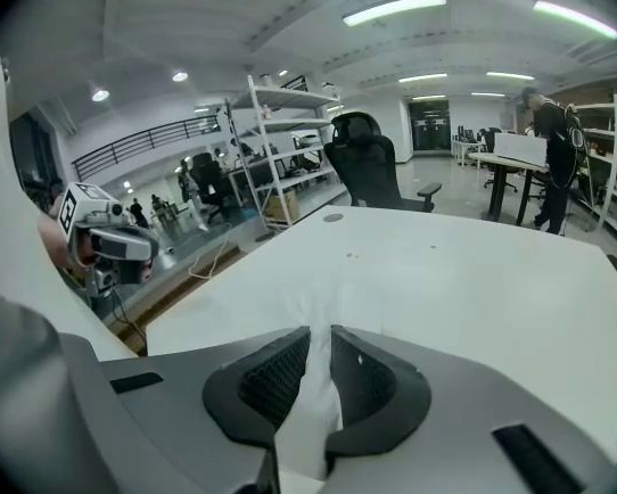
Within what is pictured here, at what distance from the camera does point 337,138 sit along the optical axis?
79.9cm

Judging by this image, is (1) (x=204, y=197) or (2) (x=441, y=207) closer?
(2) (x=441, y=207)

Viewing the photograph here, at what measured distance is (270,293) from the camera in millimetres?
276

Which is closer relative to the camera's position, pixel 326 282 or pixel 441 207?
pixel 326 282

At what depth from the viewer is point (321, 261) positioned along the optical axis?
316mm

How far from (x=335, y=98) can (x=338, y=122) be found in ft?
8.910

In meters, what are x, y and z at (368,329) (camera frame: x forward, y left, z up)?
(0.179, -0.067, -0.095)

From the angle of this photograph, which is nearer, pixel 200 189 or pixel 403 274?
pixel 403 274

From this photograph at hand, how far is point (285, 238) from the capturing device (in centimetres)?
44.0

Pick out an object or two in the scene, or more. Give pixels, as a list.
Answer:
- tissue (315, 409)

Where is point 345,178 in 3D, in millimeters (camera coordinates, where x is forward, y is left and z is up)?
(1019, -229, 433)

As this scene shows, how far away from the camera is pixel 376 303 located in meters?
0.206

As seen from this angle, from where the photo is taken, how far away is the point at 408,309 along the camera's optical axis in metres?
0.185

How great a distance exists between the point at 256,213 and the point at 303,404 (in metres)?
2.784

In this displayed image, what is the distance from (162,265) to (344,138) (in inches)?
99.57

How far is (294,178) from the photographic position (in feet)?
7.933

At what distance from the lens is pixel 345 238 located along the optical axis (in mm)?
366

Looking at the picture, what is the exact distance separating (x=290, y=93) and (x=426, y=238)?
264.3 centimetres
